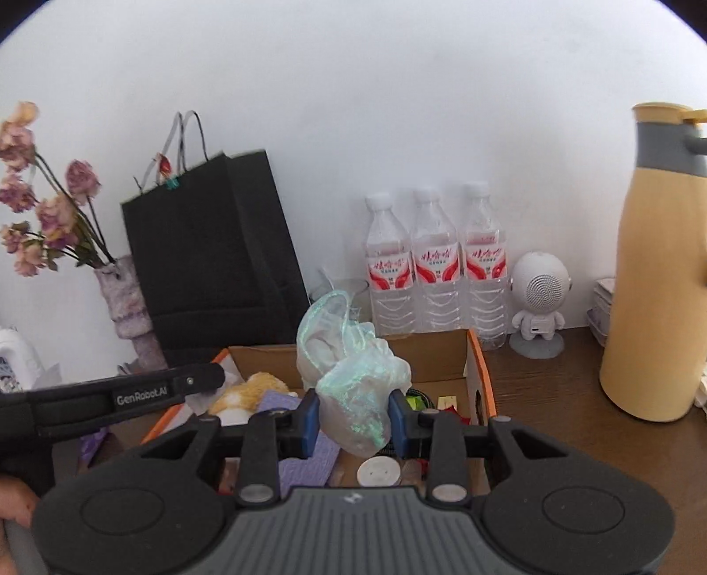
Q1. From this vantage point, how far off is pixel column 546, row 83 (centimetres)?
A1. 29.5

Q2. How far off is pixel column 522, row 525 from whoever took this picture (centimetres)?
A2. 4.3

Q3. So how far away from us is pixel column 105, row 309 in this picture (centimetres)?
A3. 66.5

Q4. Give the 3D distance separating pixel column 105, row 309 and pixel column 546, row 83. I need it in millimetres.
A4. 1006

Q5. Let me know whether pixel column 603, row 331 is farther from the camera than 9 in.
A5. yes

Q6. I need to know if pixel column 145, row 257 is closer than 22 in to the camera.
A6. yes

